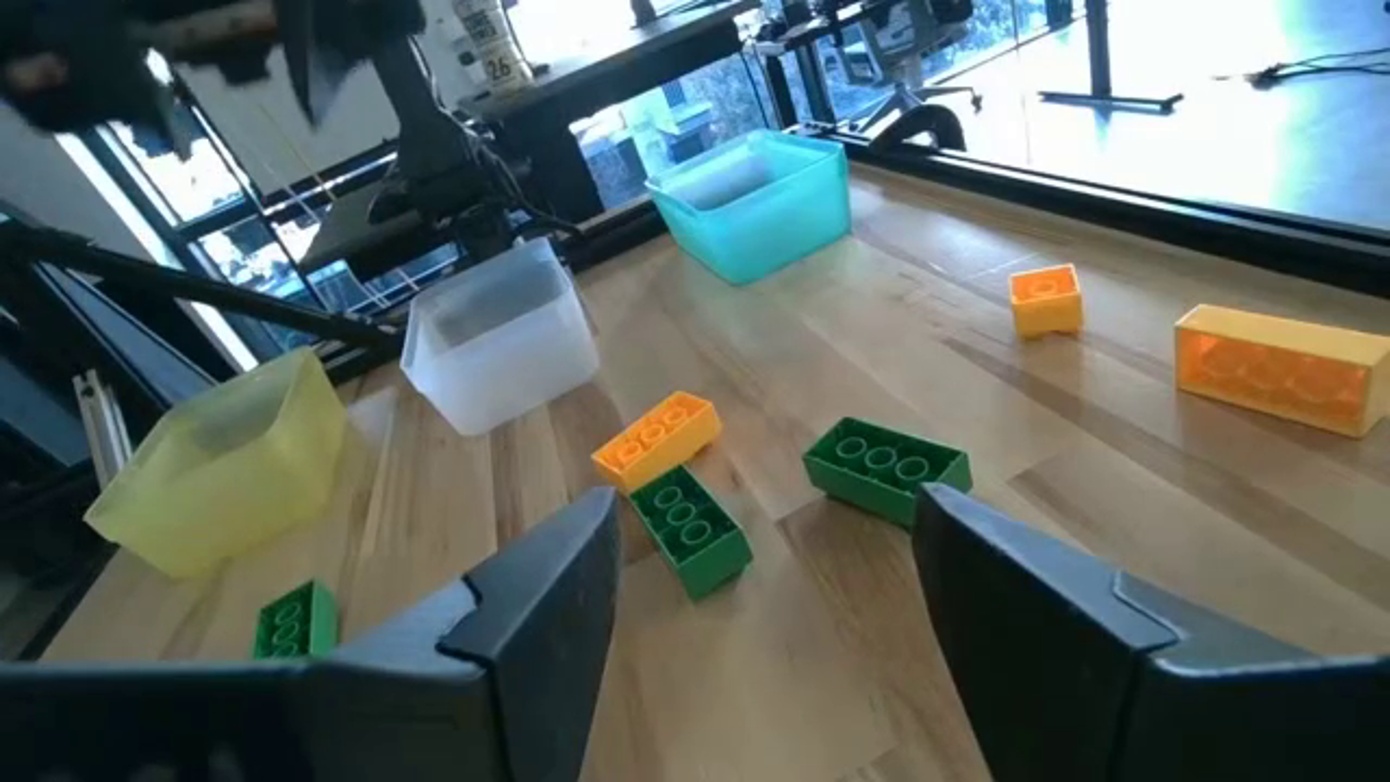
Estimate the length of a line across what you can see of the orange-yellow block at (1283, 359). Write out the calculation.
Physical size ≈ 3.6 cm
Edges: (1273, 414), (1291, 320)
Apparent size = √((1291 - 1273)² + (414 - 320)²) = 96 px
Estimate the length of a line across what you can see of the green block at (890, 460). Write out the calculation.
Physical size ≈ 3.7 cm
Edges: (874, 512), (900, 432)
Apparent size = √((900 - 874)² + (512 - 432)²) = 84 px
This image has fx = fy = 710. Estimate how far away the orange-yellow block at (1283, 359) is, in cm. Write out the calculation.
Distance from the camera = focal length × physical size / apparent size = 710 × 3.6 / 96 = 26.6 cm
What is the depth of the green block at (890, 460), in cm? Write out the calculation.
Distance from the camera = focal length × physical size / apparent size = 710 × 3.7 / 84 = 31.3 cm
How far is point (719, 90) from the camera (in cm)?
292.3
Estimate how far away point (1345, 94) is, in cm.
247.6
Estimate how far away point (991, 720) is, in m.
0.083
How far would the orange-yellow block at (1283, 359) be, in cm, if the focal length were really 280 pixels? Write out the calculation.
Distance from the camera = focal length × physical size / apparent size = 280 × 3.6 / 96 = 10.5 cm
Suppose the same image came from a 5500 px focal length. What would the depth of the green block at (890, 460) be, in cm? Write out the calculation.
Distance from the camera = focal length × physical size / apparent size = 5500 × 3.7 / 84 = 242.3 cm
